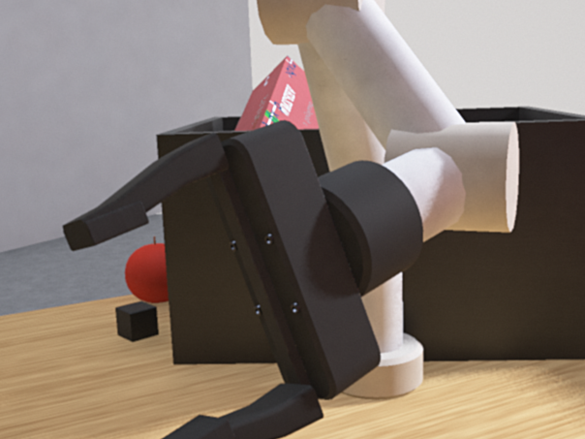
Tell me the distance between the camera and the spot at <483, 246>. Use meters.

0.670

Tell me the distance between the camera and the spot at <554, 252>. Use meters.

0.667

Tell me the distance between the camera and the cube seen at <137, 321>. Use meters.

0.779

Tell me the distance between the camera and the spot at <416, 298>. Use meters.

0.684

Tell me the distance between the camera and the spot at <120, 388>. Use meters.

0.663

